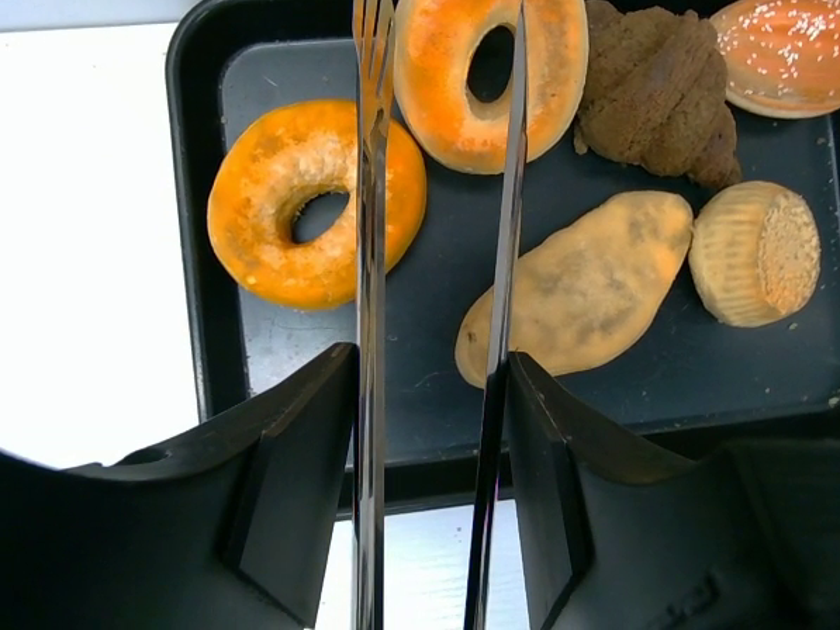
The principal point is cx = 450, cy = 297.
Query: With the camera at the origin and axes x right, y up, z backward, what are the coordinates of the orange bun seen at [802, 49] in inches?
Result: (6.1, 4.3, -9.5)
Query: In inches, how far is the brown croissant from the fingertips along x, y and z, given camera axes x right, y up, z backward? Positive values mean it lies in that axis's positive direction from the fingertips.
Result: (3.7, 3.8, -3.4)
